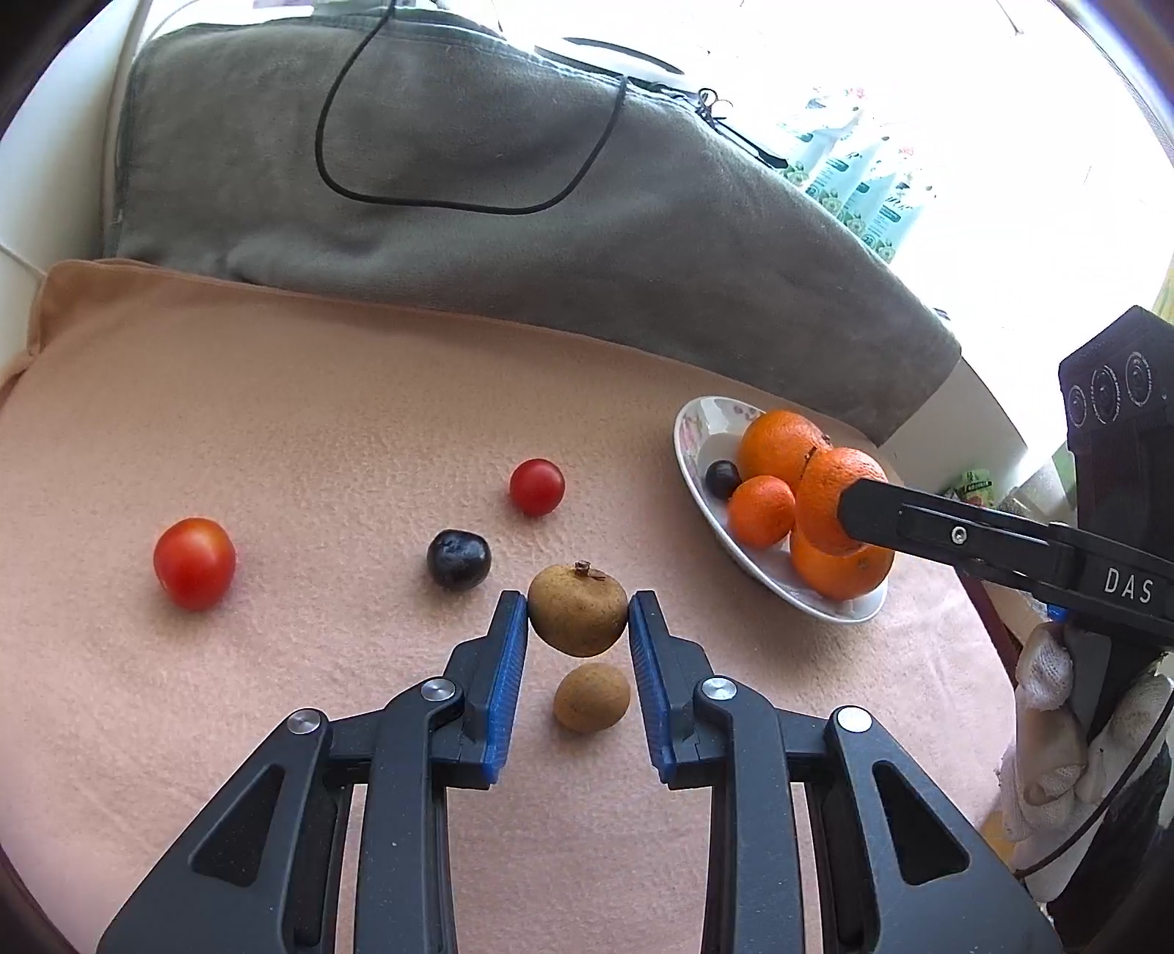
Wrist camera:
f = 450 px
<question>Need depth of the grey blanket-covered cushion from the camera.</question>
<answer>Roughly 10.0 in.</answer>
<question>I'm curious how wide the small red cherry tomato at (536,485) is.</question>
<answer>Best guess: 0.9 in.</answer>
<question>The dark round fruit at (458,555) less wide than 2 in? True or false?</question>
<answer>true</answer>
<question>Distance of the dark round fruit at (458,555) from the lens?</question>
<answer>It's about 6.0 in away.</answer>
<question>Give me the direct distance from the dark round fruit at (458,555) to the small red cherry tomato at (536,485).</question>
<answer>Estimated: 2.0 in.</answer>
